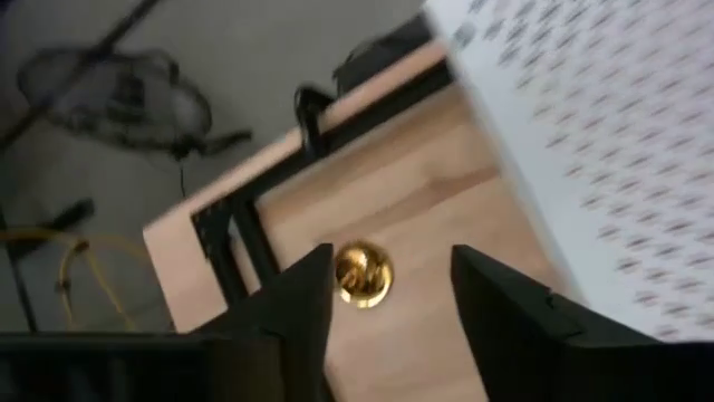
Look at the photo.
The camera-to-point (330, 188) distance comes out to 39.1cm.
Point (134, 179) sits 181.3cm from the camera.
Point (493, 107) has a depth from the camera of 17.7cm.
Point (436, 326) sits 35.2cm from the camera.
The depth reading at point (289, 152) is 38.9cm.
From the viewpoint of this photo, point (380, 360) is 37.5cm away.
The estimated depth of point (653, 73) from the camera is 15.3cm.
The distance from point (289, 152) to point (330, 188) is 5.9cm.
